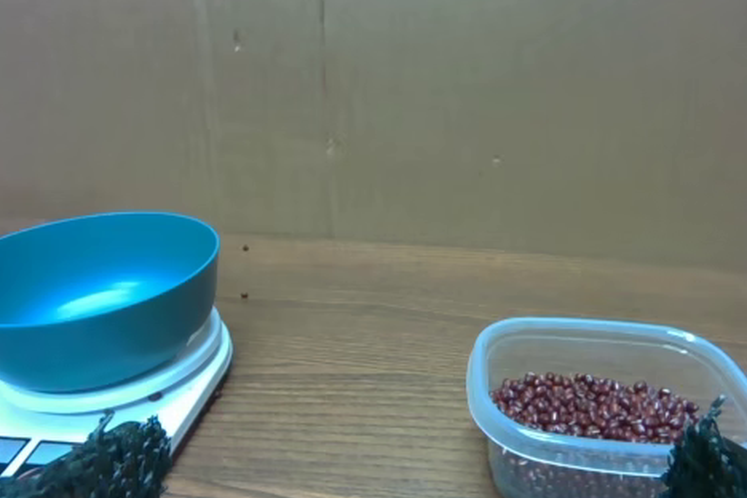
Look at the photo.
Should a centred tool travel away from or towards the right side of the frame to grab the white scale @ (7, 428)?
away from

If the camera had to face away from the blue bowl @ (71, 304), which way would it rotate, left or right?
right

